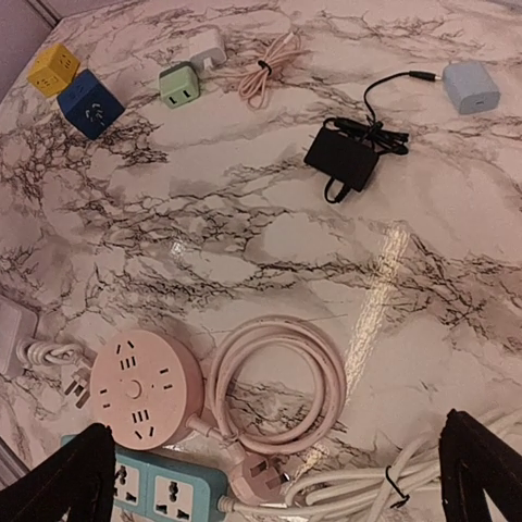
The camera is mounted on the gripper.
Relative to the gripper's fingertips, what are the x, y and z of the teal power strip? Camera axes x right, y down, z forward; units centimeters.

(-8.4, 12.5, 15.0)

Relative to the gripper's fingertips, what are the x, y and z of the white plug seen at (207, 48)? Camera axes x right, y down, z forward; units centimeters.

(-7.3, -29.5, 29.1)

